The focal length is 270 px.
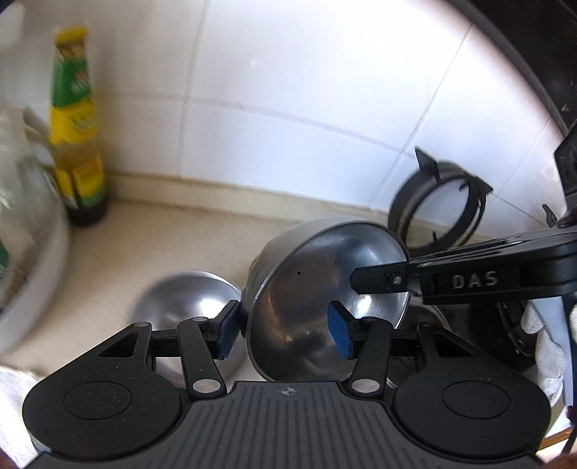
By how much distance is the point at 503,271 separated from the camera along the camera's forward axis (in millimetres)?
83

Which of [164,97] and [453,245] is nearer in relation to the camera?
[164,97]

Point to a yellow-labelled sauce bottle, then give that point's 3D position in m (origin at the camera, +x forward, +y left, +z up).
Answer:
(76,144), at (0.217, 0.237, 0.111)

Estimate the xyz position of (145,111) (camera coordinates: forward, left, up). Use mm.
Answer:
(282, 183, 170)

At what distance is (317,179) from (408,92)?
193 millimetres

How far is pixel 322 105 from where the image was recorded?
31.8 centimetres

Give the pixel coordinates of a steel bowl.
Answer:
(317, 289)

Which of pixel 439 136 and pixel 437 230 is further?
pixel 437 230

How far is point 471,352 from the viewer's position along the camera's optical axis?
0.068m

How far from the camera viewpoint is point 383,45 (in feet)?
0.830

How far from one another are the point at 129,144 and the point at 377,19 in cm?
35.9

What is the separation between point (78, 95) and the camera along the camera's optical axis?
186 mm

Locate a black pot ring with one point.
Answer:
(440, 202)

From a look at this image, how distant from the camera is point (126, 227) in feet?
1.100

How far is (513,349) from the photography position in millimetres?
418

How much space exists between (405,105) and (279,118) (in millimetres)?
179

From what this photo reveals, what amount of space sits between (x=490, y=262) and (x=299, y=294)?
0.359 ft

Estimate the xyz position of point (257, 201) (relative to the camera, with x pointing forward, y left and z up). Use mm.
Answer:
(414, 50, 67)

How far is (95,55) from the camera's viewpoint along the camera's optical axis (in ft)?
0.662

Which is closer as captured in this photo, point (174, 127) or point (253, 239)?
point (174, 127)
